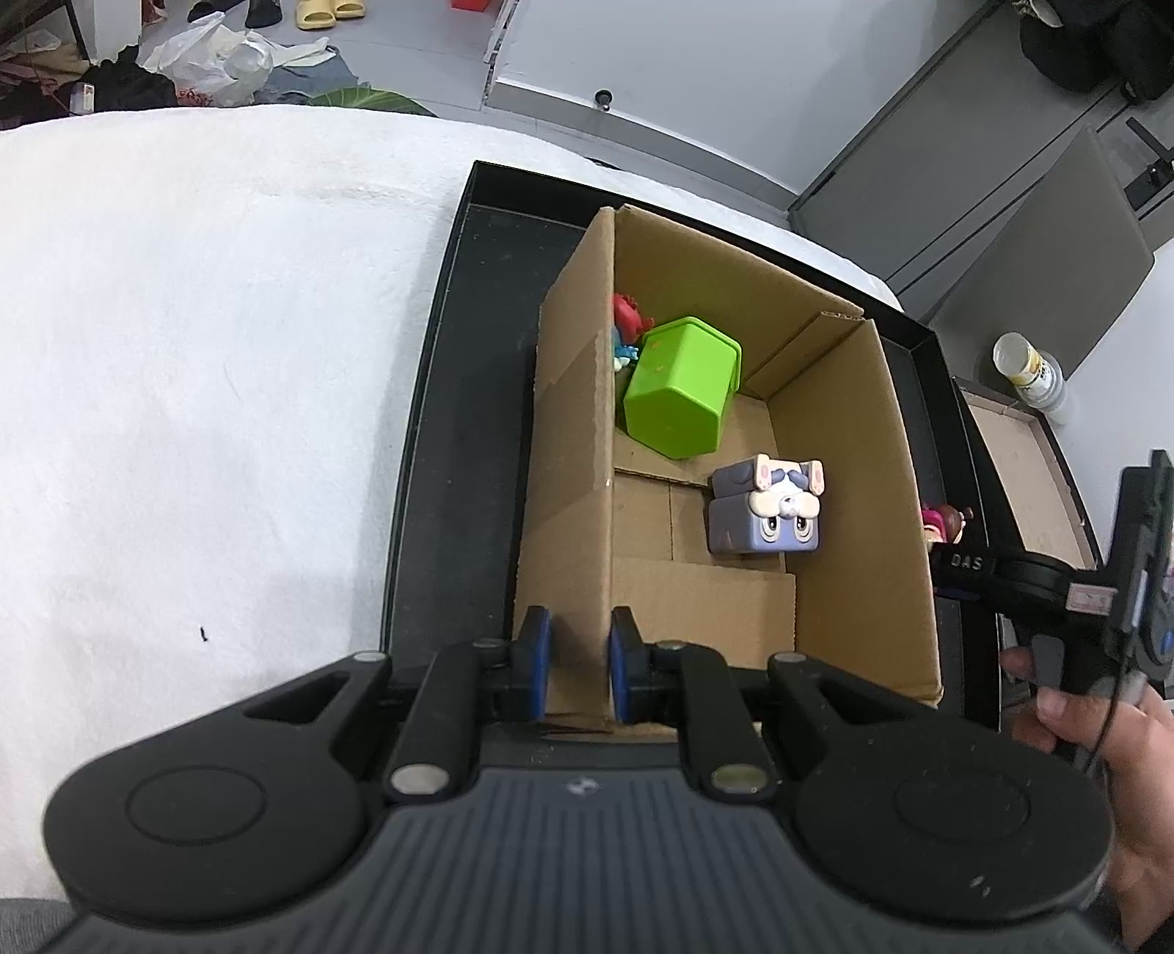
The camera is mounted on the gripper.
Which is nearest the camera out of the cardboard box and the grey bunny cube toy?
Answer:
The cardboard box
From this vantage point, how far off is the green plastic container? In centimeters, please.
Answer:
24.0 cm
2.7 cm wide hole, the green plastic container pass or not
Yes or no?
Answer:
No
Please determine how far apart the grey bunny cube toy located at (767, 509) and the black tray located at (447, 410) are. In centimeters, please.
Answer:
15.8 cm
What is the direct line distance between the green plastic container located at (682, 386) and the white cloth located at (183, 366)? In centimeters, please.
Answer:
24.2 cm
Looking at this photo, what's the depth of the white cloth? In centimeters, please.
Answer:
21.2 cm
